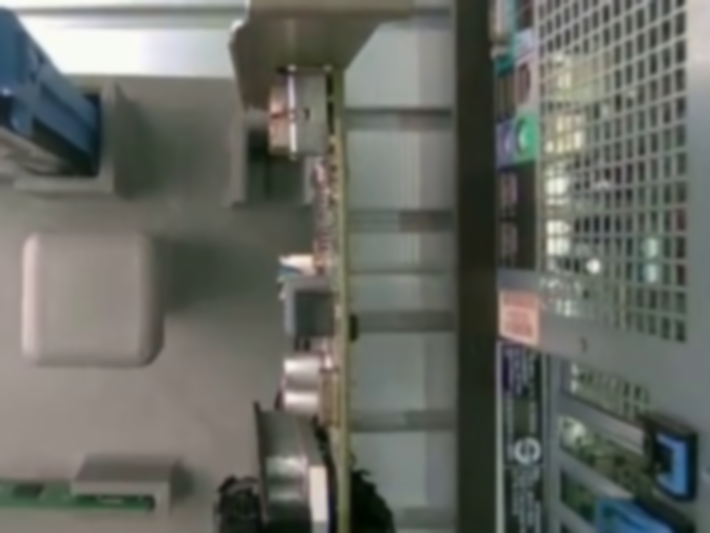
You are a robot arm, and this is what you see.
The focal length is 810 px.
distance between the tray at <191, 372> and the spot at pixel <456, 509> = 11.6 cm
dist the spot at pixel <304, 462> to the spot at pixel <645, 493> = 10.9 cm
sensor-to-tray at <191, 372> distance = 31.0 cm
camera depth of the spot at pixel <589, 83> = 23.5 cm
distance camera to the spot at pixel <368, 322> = 32.4 cm
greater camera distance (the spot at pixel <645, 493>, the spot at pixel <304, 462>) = the spot at pixel <645, 493>
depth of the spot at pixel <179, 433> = 30.9 cm
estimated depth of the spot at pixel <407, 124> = 32.4 cm
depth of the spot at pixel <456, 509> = 31.9 cm
